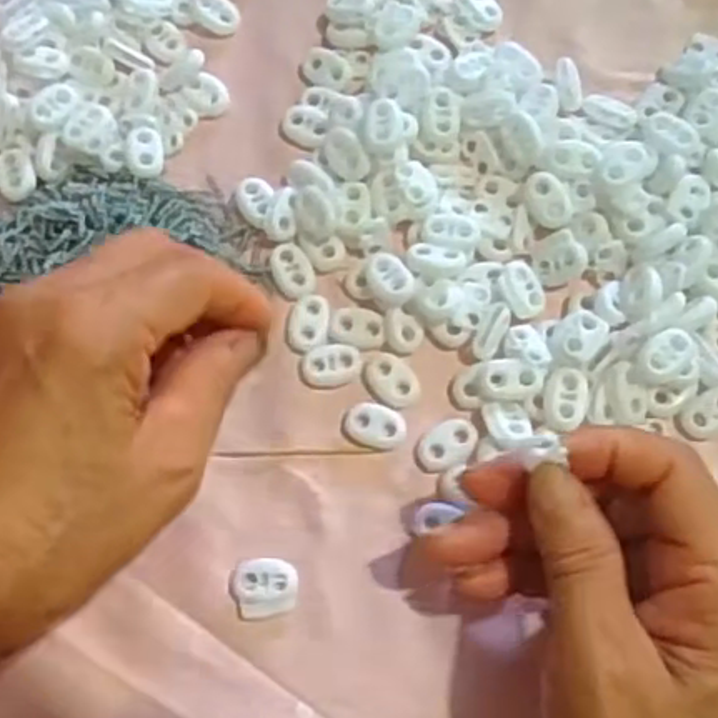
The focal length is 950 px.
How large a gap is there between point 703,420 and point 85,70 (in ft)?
0.915

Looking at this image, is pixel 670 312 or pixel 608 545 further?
pixel 670 312

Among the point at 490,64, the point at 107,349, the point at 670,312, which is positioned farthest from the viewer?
the point at 490,64

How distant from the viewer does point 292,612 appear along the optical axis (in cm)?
33.0

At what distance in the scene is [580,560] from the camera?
0.271m

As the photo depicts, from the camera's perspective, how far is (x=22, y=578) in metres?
0.245

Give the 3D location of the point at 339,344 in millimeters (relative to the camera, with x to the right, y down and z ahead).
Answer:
(-7, -6, 356)

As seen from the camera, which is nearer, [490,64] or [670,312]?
[670,312]

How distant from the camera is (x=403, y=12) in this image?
385 millimetres

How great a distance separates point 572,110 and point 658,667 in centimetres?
21.8

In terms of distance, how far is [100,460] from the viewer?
0.837 feet

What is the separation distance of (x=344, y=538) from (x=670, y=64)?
23.0 centimetres

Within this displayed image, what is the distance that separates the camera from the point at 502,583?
0.299 m

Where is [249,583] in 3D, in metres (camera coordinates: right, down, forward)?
(-0.038, 0.078, 0.331)

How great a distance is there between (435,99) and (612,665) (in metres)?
0.219

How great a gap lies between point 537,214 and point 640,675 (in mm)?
174

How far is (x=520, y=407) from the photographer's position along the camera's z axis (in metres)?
0.343

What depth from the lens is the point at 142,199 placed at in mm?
365

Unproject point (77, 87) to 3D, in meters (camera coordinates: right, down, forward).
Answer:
(-0.115, -0.111, 0.386)

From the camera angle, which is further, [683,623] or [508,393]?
[508,393]

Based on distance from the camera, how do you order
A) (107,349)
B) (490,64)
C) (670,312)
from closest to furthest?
(107,349) → (670,312) → (490,64)

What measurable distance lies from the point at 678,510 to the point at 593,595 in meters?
0.034

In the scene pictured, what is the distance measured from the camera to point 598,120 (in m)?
0.374
